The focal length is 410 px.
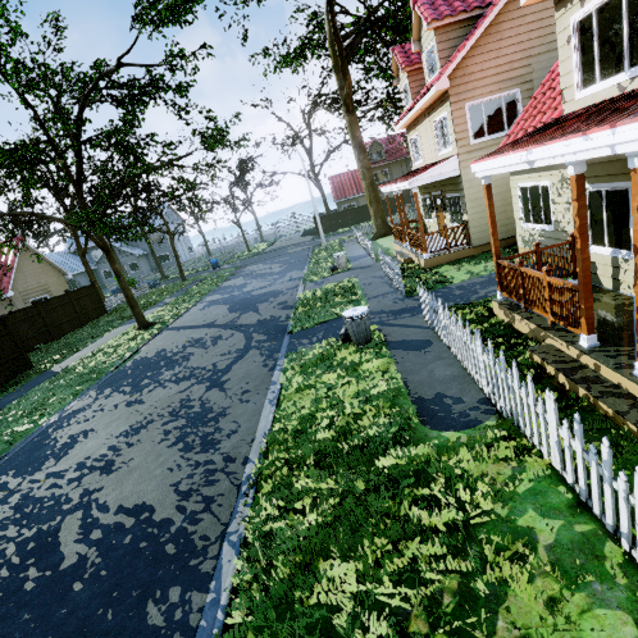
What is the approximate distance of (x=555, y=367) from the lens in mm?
6310

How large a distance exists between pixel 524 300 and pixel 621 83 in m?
3.90

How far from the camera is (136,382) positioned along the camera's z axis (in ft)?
43.2

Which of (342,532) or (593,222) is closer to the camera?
(342,532)

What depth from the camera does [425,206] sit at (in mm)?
22450

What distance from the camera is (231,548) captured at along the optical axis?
5.16 meters

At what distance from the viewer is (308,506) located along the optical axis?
518 centimetres

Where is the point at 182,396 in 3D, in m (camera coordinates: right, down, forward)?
(-3.55, 2.05, 10.82)

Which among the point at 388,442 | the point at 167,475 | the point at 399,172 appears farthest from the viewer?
the point at 399,172

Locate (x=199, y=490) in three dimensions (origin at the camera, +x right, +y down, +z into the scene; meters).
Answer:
(-1.91, 2.76, 6.56)

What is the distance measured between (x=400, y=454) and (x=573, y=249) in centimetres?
671

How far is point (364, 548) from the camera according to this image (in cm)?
430

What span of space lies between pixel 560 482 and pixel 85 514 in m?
7.11

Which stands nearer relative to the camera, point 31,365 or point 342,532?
point 342,532

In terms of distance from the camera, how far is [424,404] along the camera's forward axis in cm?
699

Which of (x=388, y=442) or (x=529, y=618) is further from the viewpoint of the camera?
(x=388, y=442)

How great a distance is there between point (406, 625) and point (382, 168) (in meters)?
56.4

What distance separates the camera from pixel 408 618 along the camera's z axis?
368cm

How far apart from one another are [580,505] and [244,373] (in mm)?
8631

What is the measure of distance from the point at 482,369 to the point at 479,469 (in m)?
2.08

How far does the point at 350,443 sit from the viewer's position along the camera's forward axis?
6.28m

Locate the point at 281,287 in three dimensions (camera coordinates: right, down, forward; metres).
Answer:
(-2.04, -1.70, 22.90)

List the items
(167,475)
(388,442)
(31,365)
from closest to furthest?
(388,442) < (167,475) < (31,365)
